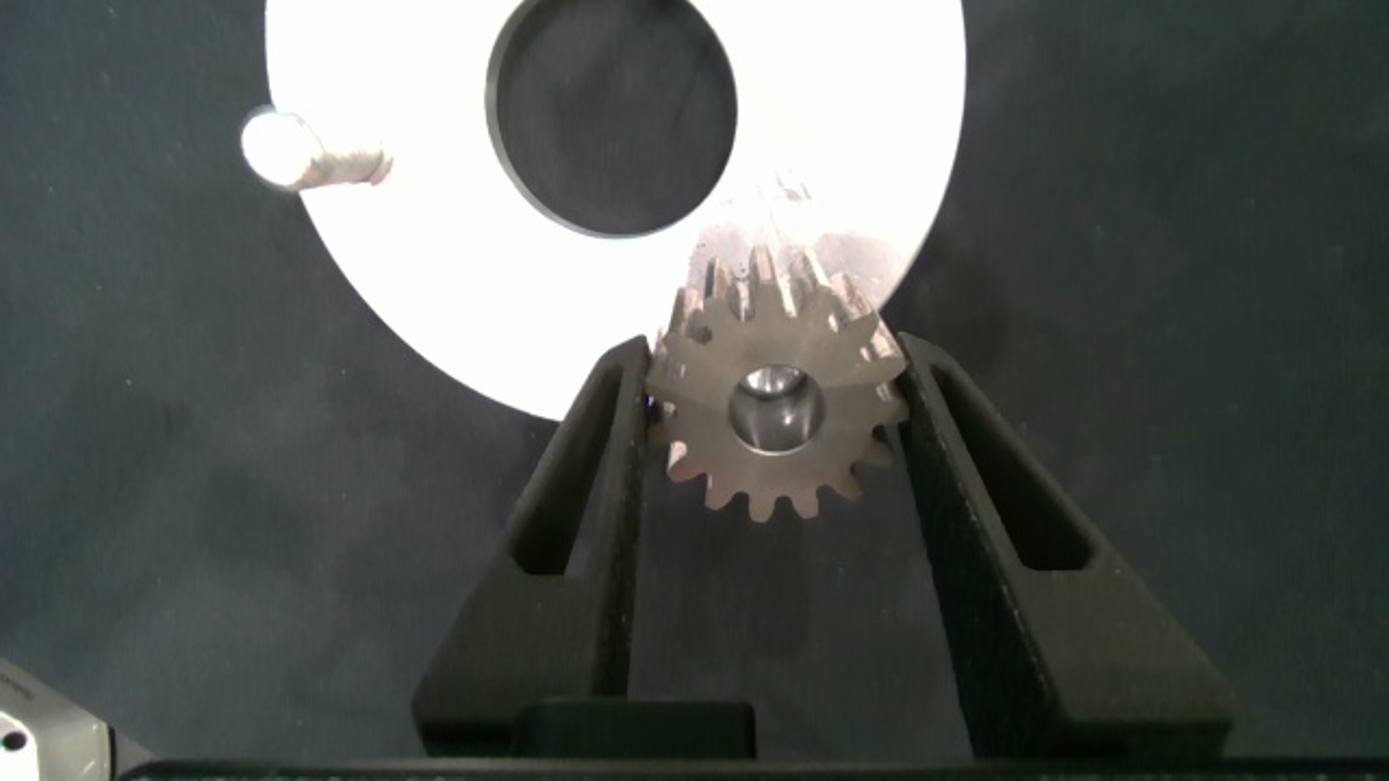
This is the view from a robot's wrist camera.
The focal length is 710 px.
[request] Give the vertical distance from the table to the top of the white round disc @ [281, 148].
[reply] 0.036 m
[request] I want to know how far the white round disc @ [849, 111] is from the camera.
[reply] 0.140 m
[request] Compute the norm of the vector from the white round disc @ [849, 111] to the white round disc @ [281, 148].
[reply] 0.103 m
